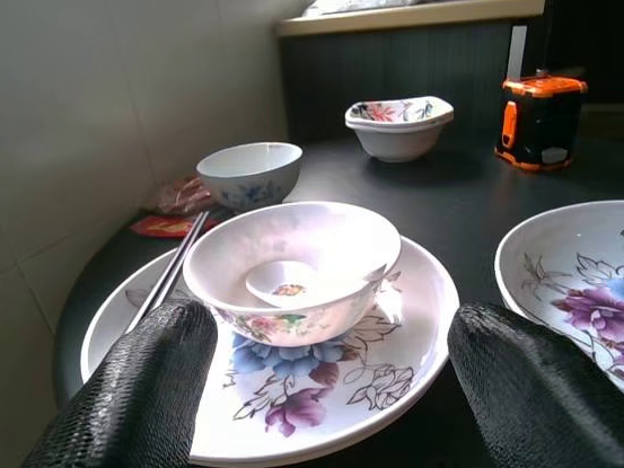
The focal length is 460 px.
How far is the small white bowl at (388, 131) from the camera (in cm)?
54.1
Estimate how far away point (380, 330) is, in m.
0.28
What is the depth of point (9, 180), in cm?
40.2
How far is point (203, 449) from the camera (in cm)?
22.0
